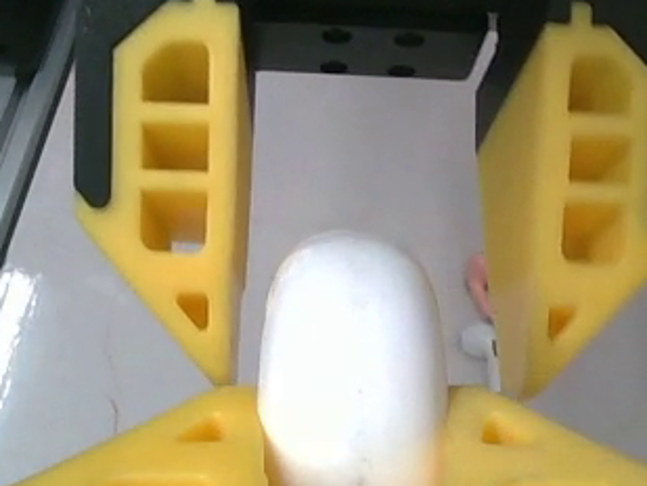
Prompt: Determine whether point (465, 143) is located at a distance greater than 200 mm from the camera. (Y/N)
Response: Y

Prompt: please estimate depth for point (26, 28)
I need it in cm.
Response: 43.6 cm

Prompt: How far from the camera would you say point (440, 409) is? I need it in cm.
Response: 8.4 cm

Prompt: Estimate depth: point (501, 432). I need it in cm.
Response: 8.2 cm

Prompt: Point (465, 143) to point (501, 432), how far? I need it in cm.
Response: 37.0 cm

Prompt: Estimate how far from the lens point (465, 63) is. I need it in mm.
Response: 180 mm

